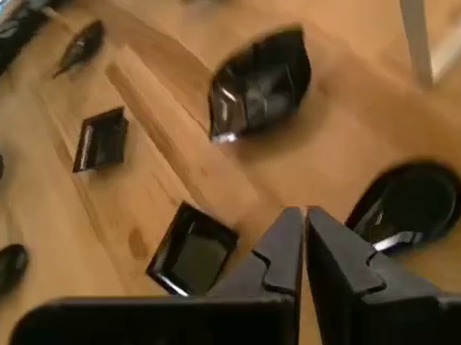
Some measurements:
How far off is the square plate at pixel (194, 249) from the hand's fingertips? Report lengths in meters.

around 0.178 m

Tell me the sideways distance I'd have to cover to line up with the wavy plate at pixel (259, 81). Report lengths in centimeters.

left: 2.0 cm

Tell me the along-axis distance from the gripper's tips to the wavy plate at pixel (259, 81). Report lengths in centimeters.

around 18.2 cm

